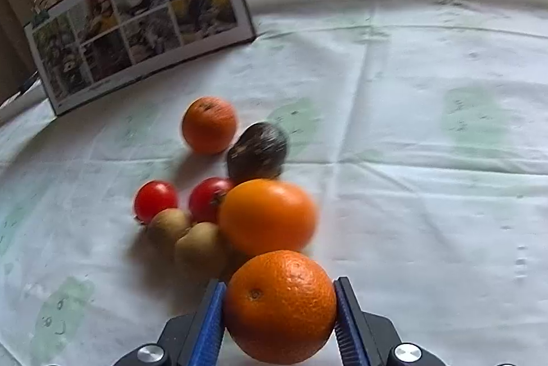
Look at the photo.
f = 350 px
If the left and right halves of the photo were swapped, would the tomato seen at (155, 197) end up in the right half? Answer: Yes.
If the tomato seen at (155, 197) were pulled directly toward the big orange fruit seen at (280, 296), would it move to the right or left in the image? Answer: Right.
Would the big orange fruit seen at (280, 296) need a longer hook than the tomato seen at (155, 197) to pull it in to the camera? Answer: No.
For the oval fruit seen at (258, 154) and the big orange fruit seen at (280, 296) to be equally far from the camera by moving only the big orange fruit seen at (280, 296), should the big orange fruit seen at (280, 296) go away from the camera or toward the camera? Answer: Away from the camera.
